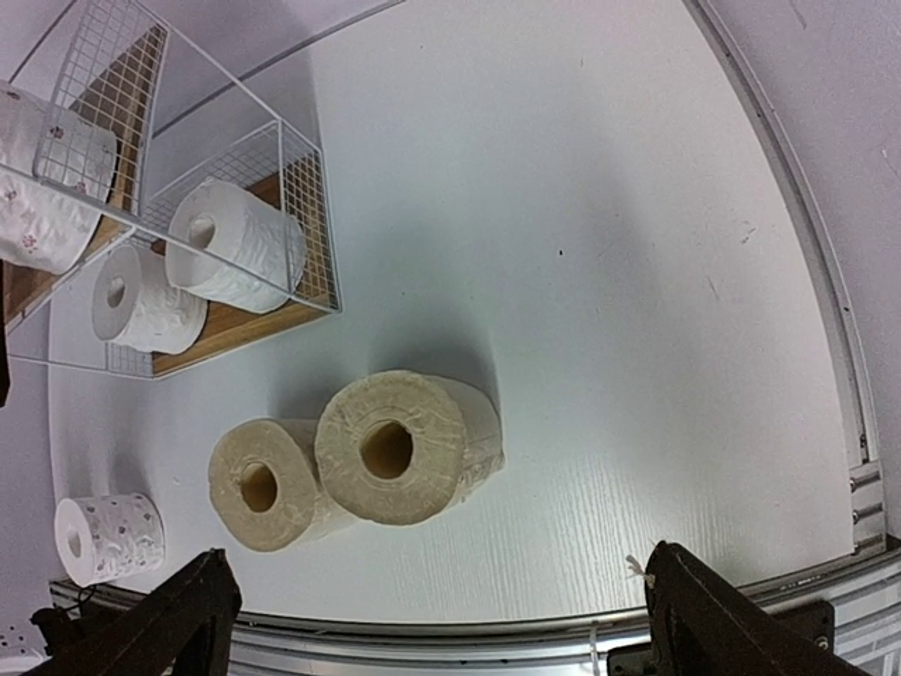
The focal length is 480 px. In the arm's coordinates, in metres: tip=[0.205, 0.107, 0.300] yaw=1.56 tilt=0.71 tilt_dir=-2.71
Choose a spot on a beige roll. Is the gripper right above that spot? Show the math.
Beige roll: at (271, 500)
Spot straight below the gripper: (568, 461)
Offset right in the image ≈ -0.227 m
Offset up in the image ≈ -0.031 m
Image right, in the arm's axes = (cos(yaw), sin(yaw)) = (cos(1.56), sin(1.56)) = (0.011, 1.000)
Image up, in the arm's axes = (-sin(yaw), cos(yaw)) = (-1.000, 0.011)
Move = offset right × image right + offset up × image up = -0.227 × (0.011, 1.000) + (-0.031) × (-1.000, 0.011) = (0.029, -0.227) m
Goal = tip + move = (0.205, 0.107) + (0.029, -0.227) = (0.234, -0.120) m
Length of the move = √(0.029² + (-0.227)²) = 0.229 m
Lined up (within 0.02 m)? 0.229 ≥ 0.02, so no
